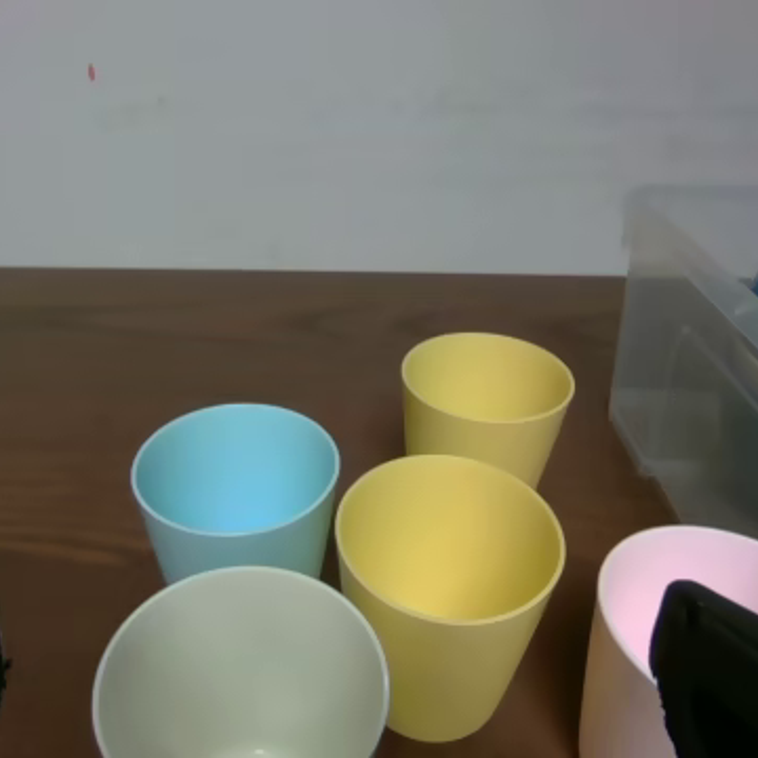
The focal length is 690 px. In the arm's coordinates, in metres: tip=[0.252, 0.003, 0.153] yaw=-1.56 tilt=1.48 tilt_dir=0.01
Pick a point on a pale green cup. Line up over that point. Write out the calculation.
Pale green cup: at (243, 674)
Going straight down, the gripper lands: below the image
Gap right in the image ≈ -0.019 m
Gap up in the image ≈ 0.073 m
Image right, in the arm's axes = (cos(yaw), sin(yaw)) = (cos(-1.56), sin(-1.56)) = (0.011, -1.000)
Image up, in the arm's axes = (-sin(yaw), cos(yaw)) = (1.000, 0.011)
Move = gap right · image right + gap up · image up = -0.019 · (0.011, -1.000) + 0.073 · (1.000, 0.011) = (0.073, 0.020) m
New position = tip + move = (0.252, 0.003) + (0.073, 0.020) = (0.325, 0.023) m
Distance to move = √(0.073² + 0.020²) = 0.076 m
Lined up already (within 0.02 m)? 0.076 ≥ 0.02, so no
